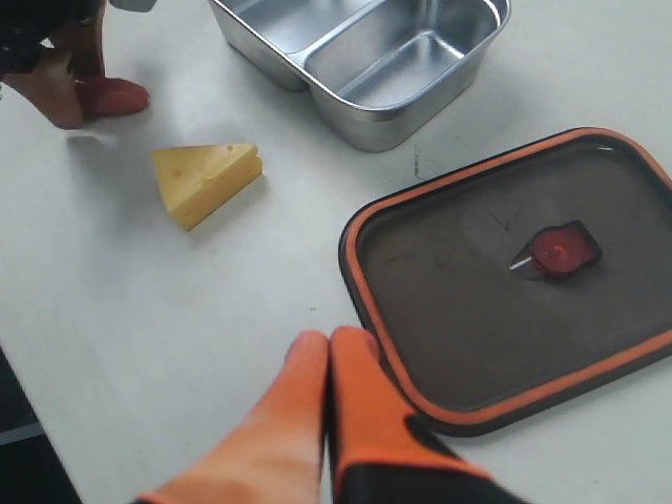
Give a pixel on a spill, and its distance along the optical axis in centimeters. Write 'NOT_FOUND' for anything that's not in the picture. NOT_FOUND
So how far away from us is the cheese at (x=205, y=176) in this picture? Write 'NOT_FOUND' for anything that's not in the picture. Close to 33.3 centimetres.
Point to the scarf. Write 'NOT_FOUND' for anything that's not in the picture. NOT_FOUND
